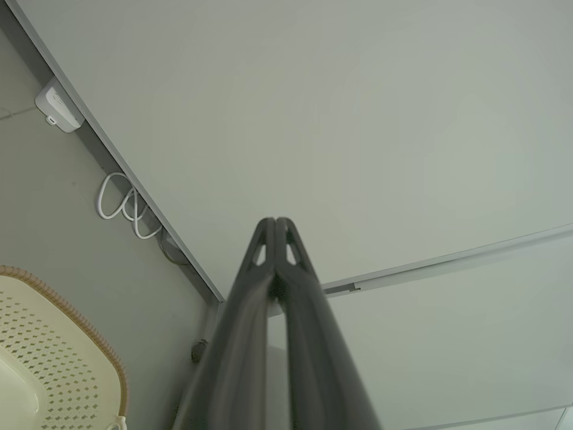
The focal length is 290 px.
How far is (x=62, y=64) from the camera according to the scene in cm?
54.9

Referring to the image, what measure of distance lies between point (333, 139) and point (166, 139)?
367 millimetres

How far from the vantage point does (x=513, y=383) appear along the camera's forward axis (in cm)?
120.4

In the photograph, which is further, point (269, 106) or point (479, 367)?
point (479, 367)

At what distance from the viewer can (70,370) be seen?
425mm

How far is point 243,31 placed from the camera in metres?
0.52

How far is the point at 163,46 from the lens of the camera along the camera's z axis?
53.2 cm

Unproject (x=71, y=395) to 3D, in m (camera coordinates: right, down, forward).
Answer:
(-0.324, 0.273, 0.430)

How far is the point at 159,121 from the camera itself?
2.016ft

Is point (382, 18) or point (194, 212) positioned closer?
point (382, 18)

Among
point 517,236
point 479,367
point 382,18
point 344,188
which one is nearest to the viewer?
point 382,18

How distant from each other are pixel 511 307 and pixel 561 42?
775 millimetres

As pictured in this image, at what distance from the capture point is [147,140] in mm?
639

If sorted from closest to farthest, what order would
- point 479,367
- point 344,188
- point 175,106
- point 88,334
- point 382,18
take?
point 88,334
point 382,18
point 175,106
point 344,188
point 479,367

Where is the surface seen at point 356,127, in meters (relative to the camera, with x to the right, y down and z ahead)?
(0.149, -0.186, 0.617)

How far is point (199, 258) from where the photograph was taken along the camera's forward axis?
84.6cm

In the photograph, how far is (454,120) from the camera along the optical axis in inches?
23.78

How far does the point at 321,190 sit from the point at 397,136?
0.21 metres

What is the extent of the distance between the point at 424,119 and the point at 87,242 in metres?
0.76

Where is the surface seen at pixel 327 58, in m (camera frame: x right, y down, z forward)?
(0.078, -0.296, 0.542)

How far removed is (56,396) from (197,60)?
61.4 centimetres

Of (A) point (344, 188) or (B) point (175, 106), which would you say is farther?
(A) point (344, 188)

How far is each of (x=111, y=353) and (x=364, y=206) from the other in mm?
591
